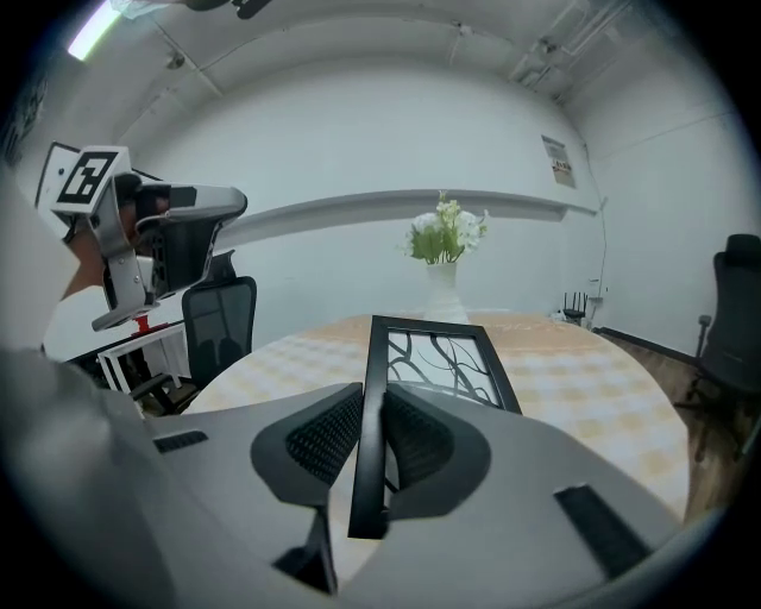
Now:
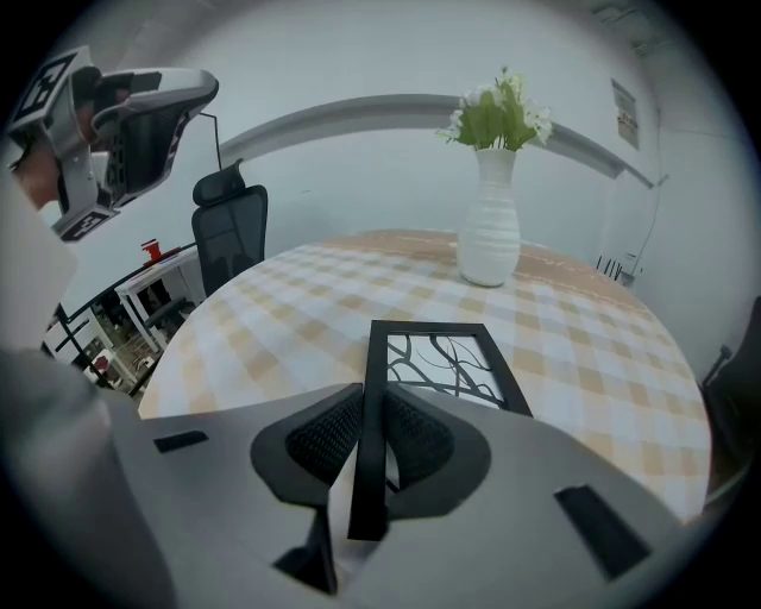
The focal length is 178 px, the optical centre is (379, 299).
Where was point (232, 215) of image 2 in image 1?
[221, 302]
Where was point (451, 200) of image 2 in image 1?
[419, 279]
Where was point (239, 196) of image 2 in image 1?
[229, 285]
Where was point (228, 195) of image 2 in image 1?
[219, 282]
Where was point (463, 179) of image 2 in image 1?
hidden
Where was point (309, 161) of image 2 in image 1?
[292, 251]
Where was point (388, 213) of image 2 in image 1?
[364, 296]
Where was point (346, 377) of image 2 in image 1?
hidden
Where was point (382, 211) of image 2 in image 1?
[359, 294]
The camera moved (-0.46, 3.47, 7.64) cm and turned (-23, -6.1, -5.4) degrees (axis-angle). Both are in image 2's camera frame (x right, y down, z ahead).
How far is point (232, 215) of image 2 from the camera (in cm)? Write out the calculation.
In image 1: (221, 302)
Lens distortion: too large to triangulate
Estimated depth ≈ 61.6 cm
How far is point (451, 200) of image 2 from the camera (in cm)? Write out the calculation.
In image 1: (419, 279)
Lens distortion: too large to triangulate
Estimated depth ≈ 102.2 cm
